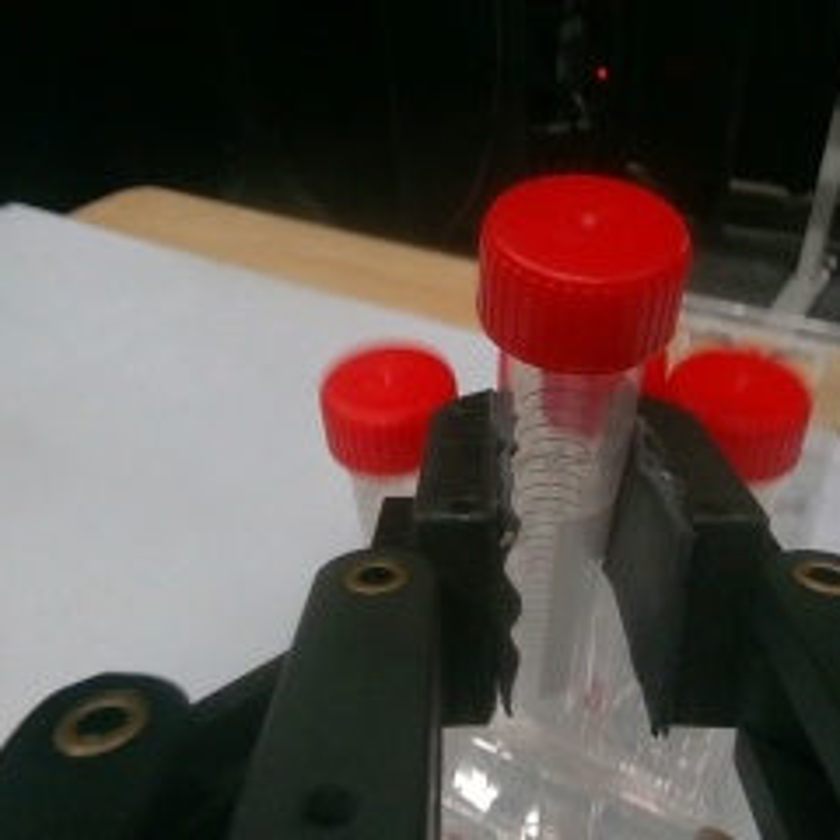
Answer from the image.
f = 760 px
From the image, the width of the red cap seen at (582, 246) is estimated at 1.6 centimeters.
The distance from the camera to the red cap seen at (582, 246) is 6.0 centimeters.
